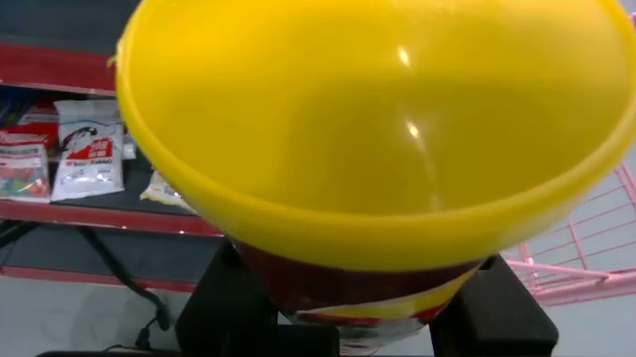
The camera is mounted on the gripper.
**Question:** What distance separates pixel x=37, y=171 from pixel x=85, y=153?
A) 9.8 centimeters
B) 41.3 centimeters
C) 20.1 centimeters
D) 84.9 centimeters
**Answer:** A

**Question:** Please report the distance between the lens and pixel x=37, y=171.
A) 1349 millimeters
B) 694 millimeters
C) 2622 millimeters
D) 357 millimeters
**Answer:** B

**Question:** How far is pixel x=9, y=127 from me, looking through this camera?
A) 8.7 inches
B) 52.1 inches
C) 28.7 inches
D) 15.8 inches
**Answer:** C

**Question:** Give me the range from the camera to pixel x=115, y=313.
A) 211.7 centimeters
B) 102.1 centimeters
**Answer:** B

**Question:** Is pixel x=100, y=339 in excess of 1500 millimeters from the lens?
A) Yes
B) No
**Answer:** B

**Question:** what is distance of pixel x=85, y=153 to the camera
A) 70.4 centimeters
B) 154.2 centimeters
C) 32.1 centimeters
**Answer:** A

